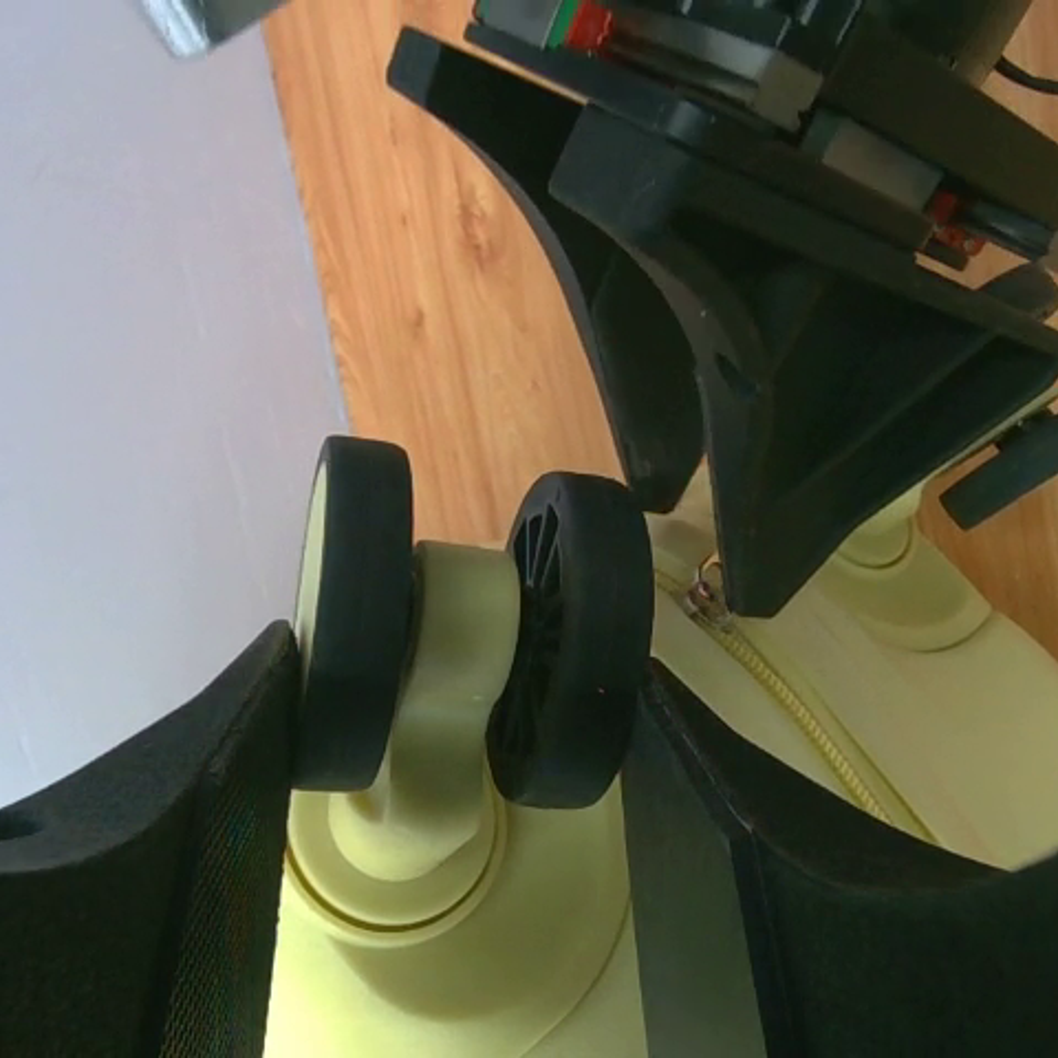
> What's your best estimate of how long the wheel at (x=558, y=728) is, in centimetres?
4.9
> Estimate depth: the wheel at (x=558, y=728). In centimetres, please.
13.3
